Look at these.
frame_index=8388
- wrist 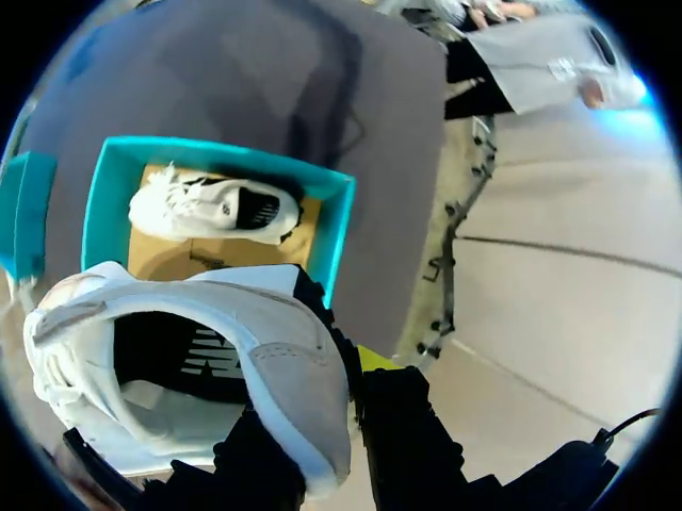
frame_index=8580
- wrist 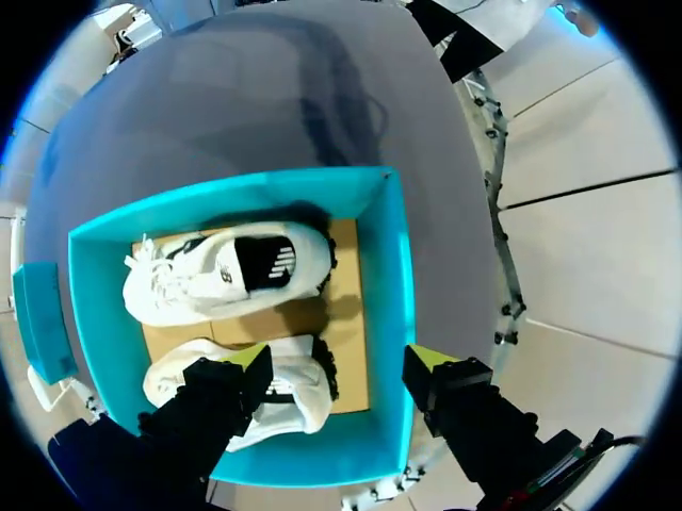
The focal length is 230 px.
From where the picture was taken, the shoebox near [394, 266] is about 6.5 inches away.
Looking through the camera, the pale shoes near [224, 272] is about 7.5 inches away.
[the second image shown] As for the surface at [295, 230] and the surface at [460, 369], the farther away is the surface at [295, 230].
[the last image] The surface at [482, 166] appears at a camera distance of 44.8 inches.
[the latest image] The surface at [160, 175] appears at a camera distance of 10.1 inches.
